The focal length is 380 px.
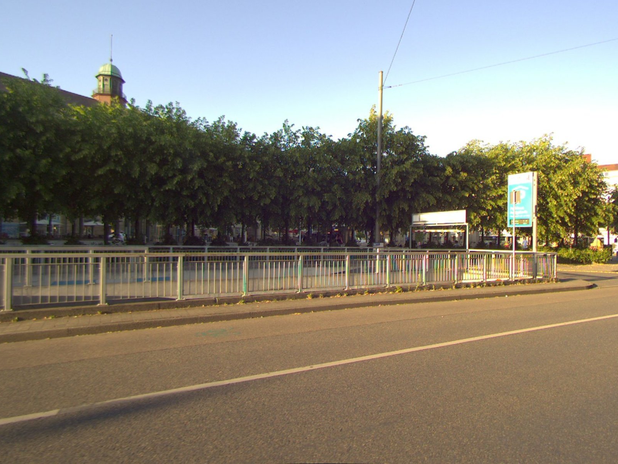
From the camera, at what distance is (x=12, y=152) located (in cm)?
1543

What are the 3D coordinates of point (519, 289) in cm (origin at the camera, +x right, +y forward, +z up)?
(662, 1165, -175)

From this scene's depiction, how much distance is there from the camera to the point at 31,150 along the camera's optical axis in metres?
16.6

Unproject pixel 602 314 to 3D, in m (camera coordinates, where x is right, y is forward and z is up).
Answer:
(6.06, 7.55, -1.63)

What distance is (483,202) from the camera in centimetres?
2273

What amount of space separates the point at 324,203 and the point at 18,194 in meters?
13.7

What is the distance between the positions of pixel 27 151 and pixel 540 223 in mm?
27405

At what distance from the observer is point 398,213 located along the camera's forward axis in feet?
71.9

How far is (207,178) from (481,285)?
44.2 feet

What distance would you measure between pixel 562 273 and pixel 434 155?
10242 millimetres

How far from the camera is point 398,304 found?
8.80 metres

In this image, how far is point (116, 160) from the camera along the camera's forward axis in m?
17.4

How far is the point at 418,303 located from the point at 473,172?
1721cm

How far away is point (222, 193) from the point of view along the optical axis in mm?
19238

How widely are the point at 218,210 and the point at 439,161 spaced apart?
1317 cm

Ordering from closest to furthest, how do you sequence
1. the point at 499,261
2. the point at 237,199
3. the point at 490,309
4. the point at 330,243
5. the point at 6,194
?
the point at 490,309 < the point at 499,261 < the point at 6,194 < the point at 237,199 < the point at 330,243

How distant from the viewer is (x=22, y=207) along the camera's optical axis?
652 inches

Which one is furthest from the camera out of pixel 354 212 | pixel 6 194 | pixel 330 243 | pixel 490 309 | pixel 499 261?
pixel 330 243

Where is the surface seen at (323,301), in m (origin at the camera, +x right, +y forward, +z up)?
(0.33, 8.66, -1.52)

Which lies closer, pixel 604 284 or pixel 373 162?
pixel 604 284

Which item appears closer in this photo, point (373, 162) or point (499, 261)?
point (499, 261)

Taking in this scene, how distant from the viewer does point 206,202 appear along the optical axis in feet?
63.4

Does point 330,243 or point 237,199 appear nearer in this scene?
point 237,199
